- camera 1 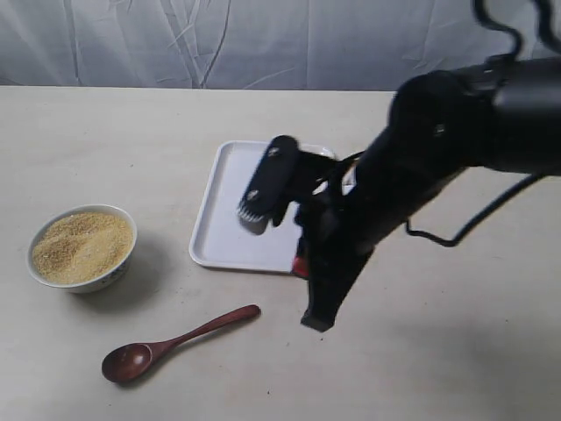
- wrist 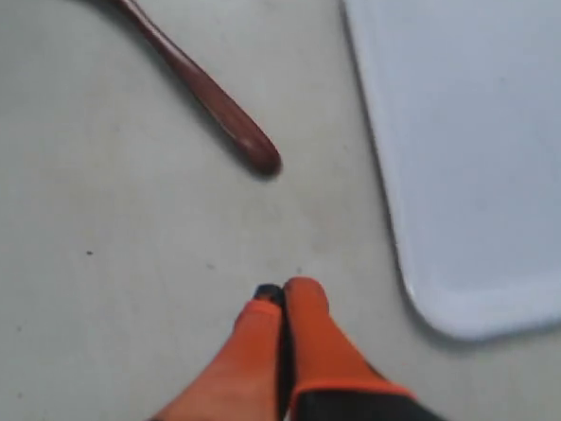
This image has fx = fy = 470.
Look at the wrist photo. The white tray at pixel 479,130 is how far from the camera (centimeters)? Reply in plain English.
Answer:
The depth is 23.9 cm.
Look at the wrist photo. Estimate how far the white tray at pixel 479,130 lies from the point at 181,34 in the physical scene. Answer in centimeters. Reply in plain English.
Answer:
They're about 15.8 cm apart.
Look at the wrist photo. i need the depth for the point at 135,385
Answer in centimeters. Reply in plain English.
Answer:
Close to 22.4 cm.
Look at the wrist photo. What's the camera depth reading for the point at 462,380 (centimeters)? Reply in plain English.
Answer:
About 23.9 cm.
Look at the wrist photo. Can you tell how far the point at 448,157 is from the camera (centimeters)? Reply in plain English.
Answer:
Approximately 23.7 cm.
